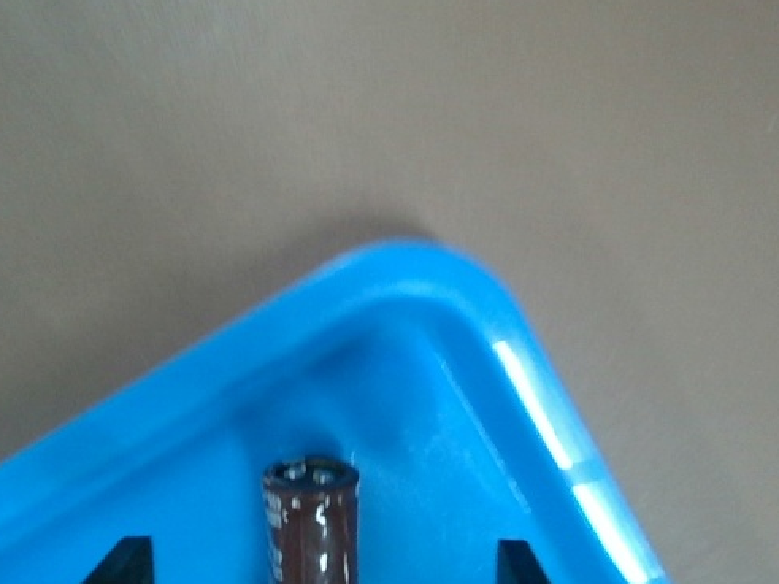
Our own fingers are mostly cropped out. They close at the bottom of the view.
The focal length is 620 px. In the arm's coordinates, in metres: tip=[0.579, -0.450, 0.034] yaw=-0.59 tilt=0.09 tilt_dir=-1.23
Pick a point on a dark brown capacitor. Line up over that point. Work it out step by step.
Dark brown capacitor: at (311, 494)
Where the gripper would land: (324, 556)
Gap right in the picture ≈ -0.003 m
Gap up in the picture ≈ 0.019 m
Picture right, in the arm's axes = (cos(yaw), sin(yaw)) = (cos(-0.59), sin(-0.59)) = (0.831, -0.556)
Picture up, in the arm's axes = (-sin(yaw), cos(yaw)) = (0.556, 0.831)
Move = gap right × picture right + gap up × picture up = -0.003 × (0.831, -0.556) + 0.019 × (0.556, 0.831) = (0.008, 0.017) m
New position = tip + move = (0.579, -0.450) + (0.008, 0.017) = (0.587, -0.433) m
Distance to move = √(0.008² + 0.017²) = 0.019 m
Lined up already (within 0.02 m)? 0.019 < 0.02, so yes
